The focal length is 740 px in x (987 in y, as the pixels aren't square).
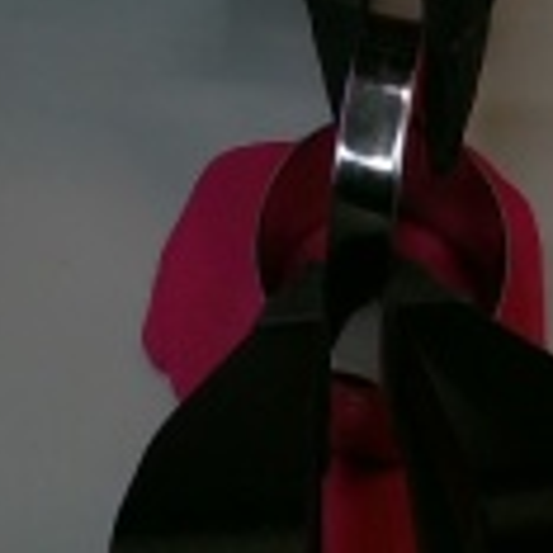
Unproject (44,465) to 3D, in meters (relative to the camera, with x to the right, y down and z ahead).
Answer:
(-0.052, 0.032, 0.175)

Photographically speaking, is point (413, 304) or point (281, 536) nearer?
point (281, 536)

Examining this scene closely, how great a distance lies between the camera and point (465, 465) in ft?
0.267

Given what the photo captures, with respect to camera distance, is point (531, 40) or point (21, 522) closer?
point (21, 522)

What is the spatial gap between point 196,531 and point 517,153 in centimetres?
15.5

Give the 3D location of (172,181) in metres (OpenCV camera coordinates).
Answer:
(-0.028, -0.019, 0.203)

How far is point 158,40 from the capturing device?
0.223 m

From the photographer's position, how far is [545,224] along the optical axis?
0.635 feet

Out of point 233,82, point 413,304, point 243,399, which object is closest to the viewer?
point 243,399

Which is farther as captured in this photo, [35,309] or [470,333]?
[35,309]

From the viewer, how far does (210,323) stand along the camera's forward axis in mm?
180

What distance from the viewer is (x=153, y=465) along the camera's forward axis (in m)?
0.085

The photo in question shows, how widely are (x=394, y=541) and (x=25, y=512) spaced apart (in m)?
0.081

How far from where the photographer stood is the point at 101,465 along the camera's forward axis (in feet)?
0.571

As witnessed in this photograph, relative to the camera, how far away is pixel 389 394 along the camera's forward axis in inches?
5.11

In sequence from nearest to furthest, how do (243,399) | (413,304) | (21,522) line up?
(243,399) < (413,304) < (21,522)

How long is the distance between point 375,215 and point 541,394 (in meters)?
0.045

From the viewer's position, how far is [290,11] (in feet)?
0.739

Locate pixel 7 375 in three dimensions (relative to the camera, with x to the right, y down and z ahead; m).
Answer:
(-0.064, 0.017, 0.184)

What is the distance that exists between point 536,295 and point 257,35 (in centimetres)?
10.1

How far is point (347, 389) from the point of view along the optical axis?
0.141 meters

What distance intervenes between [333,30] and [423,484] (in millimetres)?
83

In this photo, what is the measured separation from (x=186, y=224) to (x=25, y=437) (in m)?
0.053
